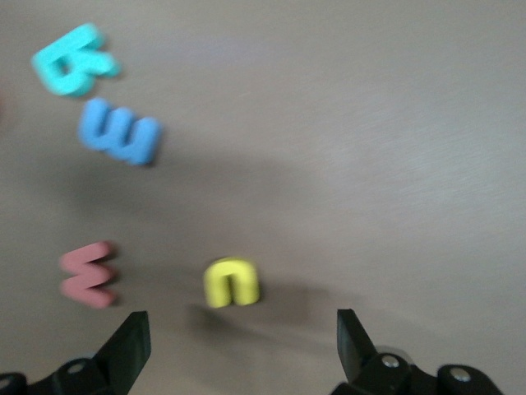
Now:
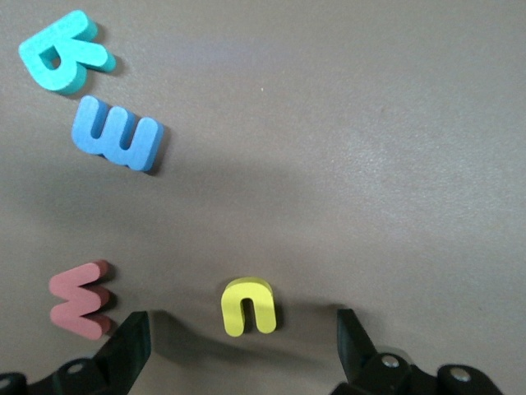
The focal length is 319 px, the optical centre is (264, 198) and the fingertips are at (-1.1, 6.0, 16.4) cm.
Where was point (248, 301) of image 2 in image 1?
[232, 277]
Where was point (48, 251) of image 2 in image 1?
[60, 232]
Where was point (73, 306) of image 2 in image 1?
[81, 280]
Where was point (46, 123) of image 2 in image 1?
[55, 122]
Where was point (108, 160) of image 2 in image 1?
[110, 155]
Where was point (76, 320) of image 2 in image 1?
[83, 292]
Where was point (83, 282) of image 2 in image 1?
[90, 259]
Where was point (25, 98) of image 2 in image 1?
[36, 100]
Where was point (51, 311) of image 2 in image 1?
[61, 284]
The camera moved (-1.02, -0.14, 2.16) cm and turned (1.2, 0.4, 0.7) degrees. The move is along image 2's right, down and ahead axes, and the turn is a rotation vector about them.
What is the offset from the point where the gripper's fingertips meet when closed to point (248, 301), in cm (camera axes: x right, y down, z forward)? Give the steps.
Match in image 1: (232, 277)
Lens distortion: small
Corrected for the turn = (232, 277) rotated by (-1.2, -0.4, -0.7) degrees = (231, 285)
Disparity in x = 231 - 248 = -17 px
Pixels from centre = 231 - 264 = -33 px
Depth = (focal length × move right - pixels from centre × move ahead) / disparity = (319 × (-1.02) - (-33) × 2.16) / (-17) = (-325.38 - (-71.28)) / (-17) = -254.1 / (-17) = 14.9 cm
Right of the camera = (x - centre x) × depth / focal length = (248 - 264) × 14.9 / 319 = -0.7 cm
Down from the camera = (y - centre y) × depth / focal length = (301 - 198) × 14.9 / 319 = 4.8 cm
From the fingertips = (right, down, depth) - fingertips = (-0.7, 4.8, 14.9) - (-1.1, 6.0, 16.4) = (0.4, -1.2, -1.5) cm
Would closing now pinch that exact spot? maybe
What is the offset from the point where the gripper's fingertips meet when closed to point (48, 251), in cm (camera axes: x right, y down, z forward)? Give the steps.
Match in image 1: (60, 232)
Lens distortion: small, but there's too little parallax to triangulate reliably
Depth by eye ≈ 15.1 cm
Right of the camera ≈ -10.4 cm
Down from the camera ≈ 2.5 cm
From the fingertips = (right, down, depth) - fingertips = (-10.4, 2.5, 15.1) - (-1.1, 6.0, 16.4) = (-9.3, -3.5, -1.3) cm
Would closing now pinch that exact spot? no
